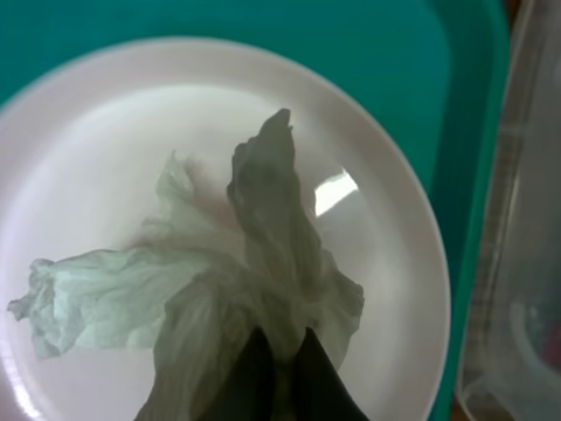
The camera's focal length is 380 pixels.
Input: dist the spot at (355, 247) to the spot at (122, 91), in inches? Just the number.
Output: 4.2
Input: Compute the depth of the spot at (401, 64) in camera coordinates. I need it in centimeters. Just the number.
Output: 15.0
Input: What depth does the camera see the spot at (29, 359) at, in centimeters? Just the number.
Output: 14.8
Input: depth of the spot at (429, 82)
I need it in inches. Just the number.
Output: 5.9
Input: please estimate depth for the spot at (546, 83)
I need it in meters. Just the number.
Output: 0.144
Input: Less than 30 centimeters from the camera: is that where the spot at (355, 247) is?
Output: Yes
